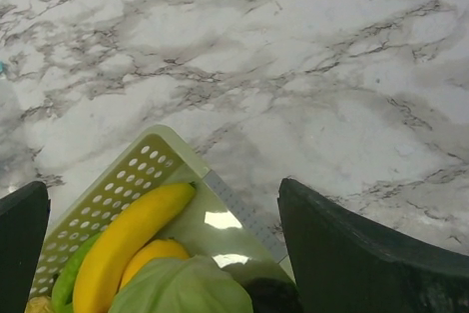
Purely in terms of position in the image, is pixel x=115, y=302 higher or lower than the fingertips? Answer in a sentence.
Pixel x=115, y=302 is lower in the image.
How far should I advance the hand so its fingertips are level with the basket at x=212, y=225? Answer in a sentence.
In the pointing direction, the distance still to close between the jaws and the basket at x=212, y=225 is 9 centimetres.
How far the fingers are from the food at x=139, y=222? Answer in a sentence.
Right now, the food at x=139, y=222 is 19 centimetres from the gripper tips.
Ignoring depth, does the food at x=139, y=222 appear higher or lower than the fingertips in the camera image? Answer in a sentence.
The food at x=139, y=222 is lower in the camera image.
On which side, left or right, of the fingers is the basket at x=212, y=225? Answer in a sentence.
The lateral correction needed for the basket at x=212, y=225 is to the right.
